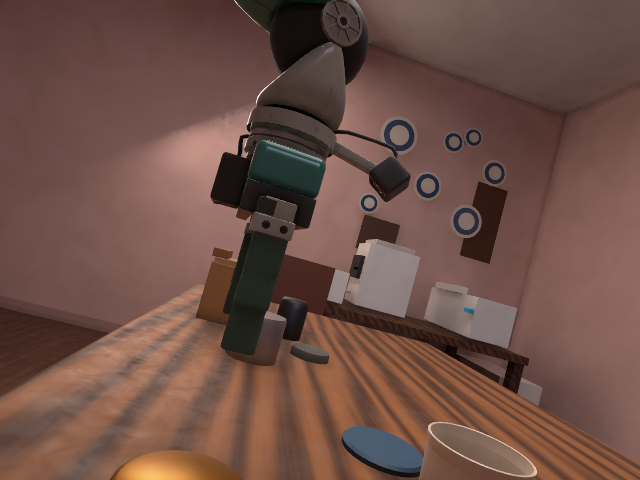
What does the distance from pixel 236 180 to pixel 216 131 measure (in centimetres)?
326.6

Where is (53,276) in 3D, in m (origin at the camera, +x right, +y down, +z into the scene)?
(-2.081, 0.285, 3.124)

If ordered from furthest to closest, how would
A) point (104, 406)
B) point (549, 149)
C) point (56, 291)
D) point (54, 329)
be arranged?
point (549, 149), point (56, 291), point (54, 329), point (104, 406)

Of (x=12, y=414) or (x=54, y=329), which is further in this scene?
(x=54, y=329)

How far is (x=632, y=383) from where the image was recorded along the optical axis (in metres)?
2.489

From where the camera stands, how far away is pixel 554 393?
9.992 ft

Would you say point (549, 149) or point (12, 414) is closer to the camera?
point (12, 414)

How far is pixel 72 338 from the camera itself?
2.831 m

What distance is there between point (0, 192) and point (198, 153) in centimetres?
151.5

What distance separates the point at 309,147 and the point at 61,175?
353.5 centimetres

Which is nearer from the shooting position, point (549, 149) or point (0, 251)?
point (0, 251)

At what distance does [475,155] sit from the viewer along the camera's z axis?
3.674 metres

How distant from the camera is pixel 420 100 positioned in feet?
11.835

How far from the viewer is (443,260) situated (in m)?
3.605

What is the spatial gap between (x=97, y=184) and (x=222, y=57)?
145.8 cm

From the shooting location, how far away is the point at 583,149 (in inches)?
136.85

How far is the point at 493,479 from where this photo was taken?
0.319 metres

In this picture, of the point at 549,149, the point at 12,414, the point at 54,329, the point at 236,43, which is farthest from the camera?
the point at 549,149

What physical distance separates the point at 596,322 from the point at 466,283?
1.025 meters

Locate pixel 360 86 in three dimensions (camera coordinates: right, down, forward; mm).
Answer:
(357, -1353, 3527)

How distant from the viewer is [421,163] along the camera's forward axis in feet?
11.794

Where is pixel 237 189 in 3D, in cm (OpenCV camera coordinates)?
(-5.9, -3.6, 28.8)

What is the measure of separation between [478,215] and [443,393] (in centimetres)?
306.0
